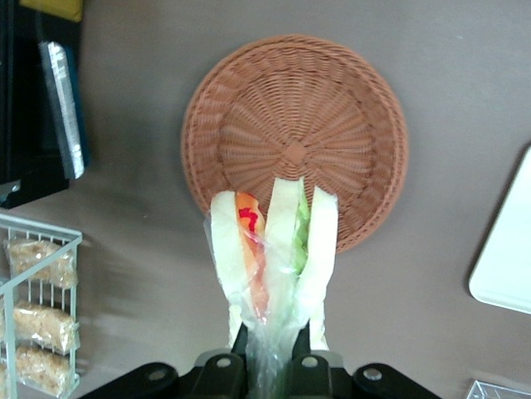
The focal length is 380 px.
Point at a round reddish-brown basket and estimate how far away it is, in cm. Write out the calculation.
Pixel: (294, 106)
Endpoints: (188, 104), (407, 167)
Size in pixels = sqrt((407 - 188)^2 + (167 - 104)^2) = 228 px
Physical size: about 28.9 cm
Distance = focal length * physical size / size in pixels = 380 * 28.9 / 228 = 48.2 cm
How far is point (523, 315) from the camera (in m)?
0.600
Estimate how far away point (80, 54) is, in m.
0.513
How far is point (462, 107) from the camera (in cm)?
50.5
